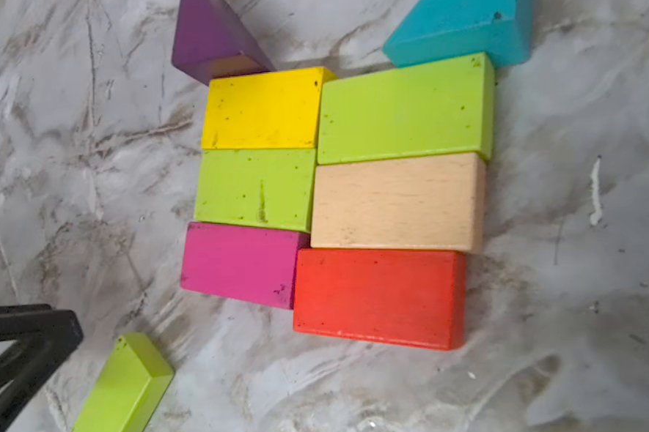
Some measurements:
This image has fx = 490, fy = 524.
[INFO] grip width for the wooden block: 2.9 cm
[INFO] the wooden block len: 6.0 cm
[INFO] the wooden block z-depth: 16.7 cm
